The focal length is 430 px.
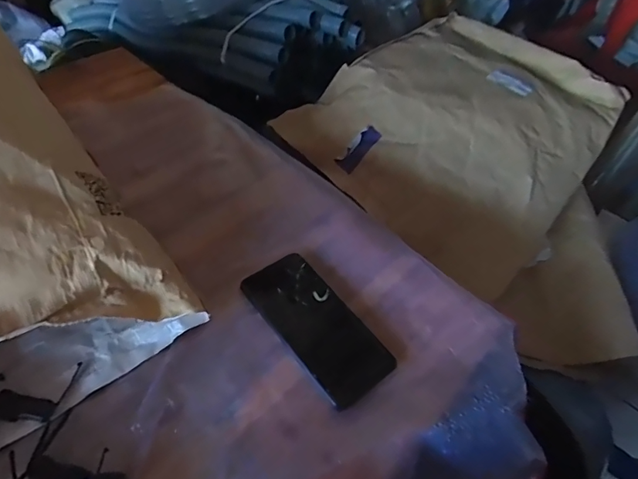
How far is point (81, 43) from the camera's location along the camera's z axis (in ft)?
2.936

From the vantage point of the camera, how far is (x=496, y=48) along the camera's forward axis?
1.060m

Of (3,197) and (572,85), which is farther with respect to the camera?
(572,85)

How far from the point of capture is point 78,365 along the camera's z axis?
1.247 ft

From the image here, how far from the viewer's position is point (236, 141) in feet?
1.938

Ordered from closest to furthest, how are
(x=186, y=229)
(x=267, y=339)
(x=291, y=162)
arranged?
1. (x=267, y=339)
2. (x=186, y=229)
3. (x=291, y=162)

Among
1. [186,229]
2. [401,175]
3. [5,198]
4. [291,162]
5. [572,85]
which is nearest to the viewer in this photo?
[5,198]

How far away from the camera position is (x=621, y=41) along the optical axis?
5.624ft

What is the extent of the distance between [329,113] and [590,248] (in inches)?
20.62

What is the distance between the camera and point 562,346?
0.720 meters

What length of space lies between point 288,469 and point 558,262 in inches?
24.68

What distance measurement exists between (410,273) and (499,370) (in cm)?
12.9

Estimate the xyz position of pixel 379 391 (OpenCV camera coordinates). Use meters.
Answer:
(0.053, 0.135, 0.383)

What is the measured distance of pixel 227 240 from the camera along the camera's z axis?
49.8cm

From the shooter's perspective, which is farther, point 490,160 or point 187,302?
point 490,160

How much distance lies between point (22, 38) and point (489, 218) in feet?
5.323

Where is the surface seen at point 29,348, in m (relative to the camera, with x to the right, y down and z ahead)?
(-0.257, 0.097, 0.388)

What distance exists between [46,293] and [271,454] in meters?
0.217

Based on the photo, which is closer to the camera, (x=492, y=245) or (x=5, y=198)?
(x=5, y=198)

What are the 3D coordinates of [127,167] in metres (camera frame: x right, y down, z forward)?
(-0.239, -0.090, 0.544)

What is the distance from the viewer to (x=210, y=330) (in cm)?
41.7

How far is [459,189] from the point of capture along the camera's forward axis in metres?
0.764

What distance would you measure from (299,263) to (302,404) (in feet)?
0.489
